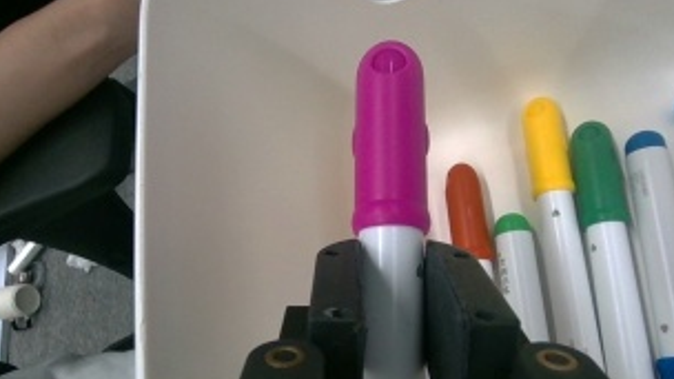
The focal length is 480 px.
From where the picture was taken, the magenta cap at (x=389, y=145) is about 4.1 inches away.
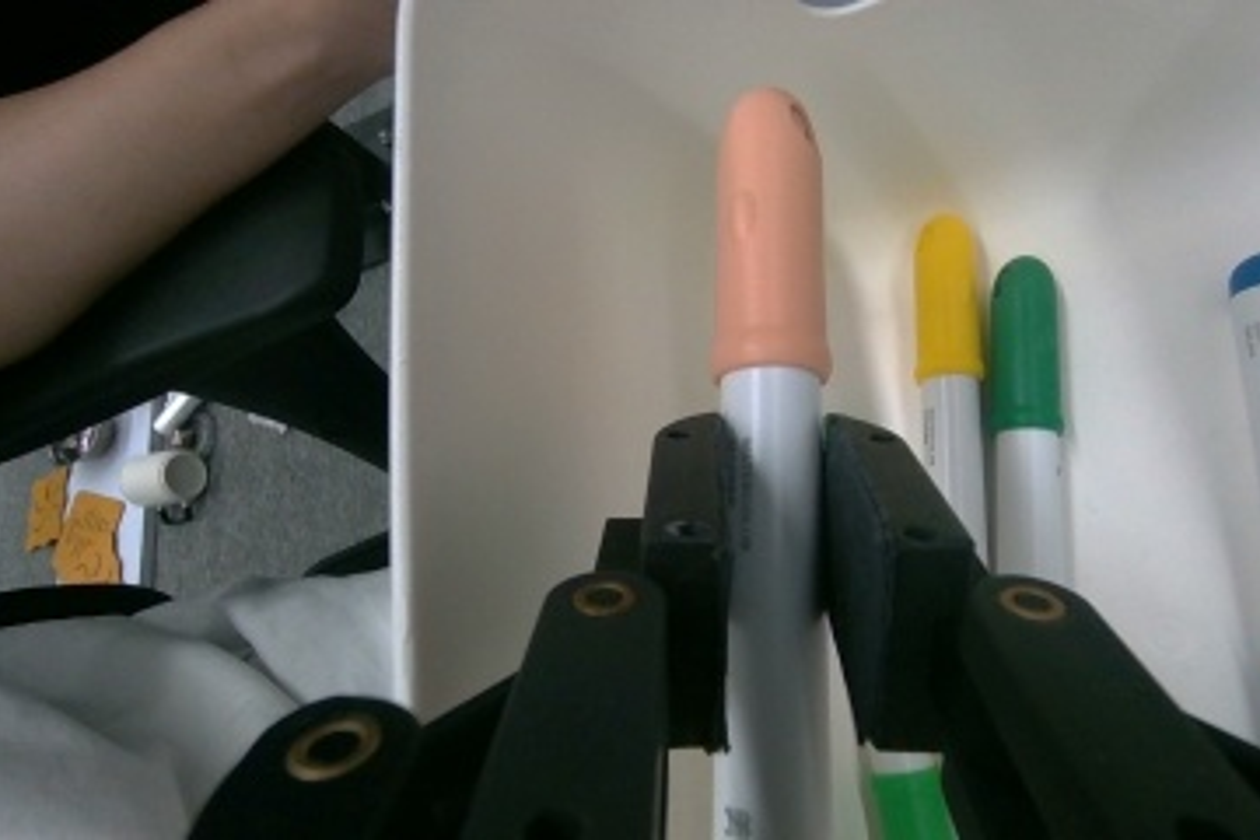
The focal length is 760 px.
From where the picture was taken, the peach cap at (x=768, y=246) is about 4.0 inches away.
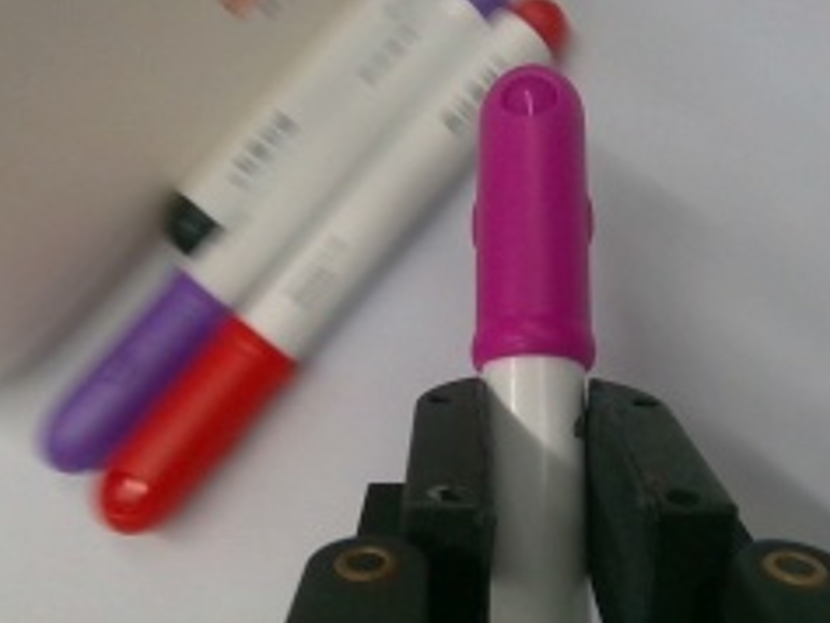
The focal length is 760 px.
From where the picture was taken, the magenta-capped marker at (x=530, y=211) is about 4.0 inches away.
